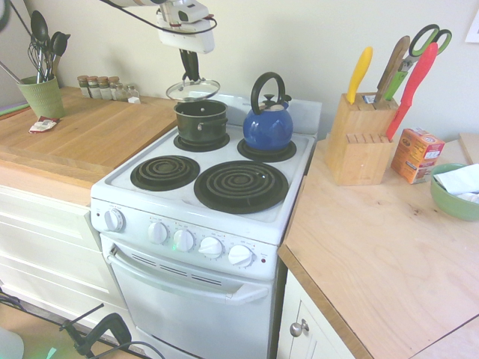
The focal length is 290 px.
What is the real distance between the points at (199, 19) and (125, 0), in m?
0.170
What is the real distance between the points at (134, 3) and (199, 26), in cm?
15.3
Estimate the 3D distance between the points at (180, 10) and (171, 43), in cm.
13.3
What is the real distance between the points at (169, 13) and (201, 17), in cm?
8.3
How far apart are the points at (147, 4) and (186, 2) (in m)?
0.109
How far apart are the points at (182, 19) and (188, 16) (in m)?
0.028
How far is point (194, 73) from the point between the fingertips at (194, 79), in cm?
2.6
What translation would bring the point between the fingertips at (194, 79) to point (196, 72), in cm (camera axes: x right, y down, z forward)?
0.8, -1.4, -2.2
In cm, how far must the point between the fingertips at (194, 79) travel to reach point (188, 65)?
4.9
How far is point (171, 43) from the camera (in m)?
0.833
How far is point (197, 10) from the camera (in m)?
0.716
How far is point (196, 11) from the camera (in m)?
0.711
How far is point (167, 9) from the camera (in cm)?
72.6
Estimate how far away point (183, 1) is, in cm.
71.7
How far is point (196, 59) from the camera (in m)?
0.839
